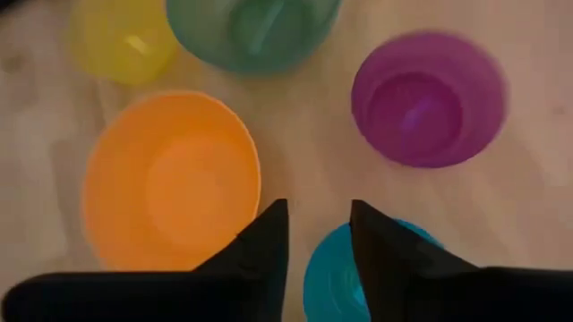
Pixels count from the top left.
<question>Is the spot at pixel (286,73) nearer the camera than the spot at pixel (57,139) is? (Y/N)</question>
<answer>Y</answer>
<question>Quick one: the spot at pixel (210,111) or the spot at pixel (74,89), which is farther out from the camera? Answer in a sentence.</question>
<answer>From the camera's viewpoint, the farther of the spot at pixel (74,89) and the spot at pixel (210,111) is the spot at pixel (74,89).</answer>
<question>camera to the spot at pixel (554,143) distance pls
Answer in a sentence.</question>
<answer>Looking through the camera, the spot at pixel (554,143) is about 25.7 centimetres away.</answer>
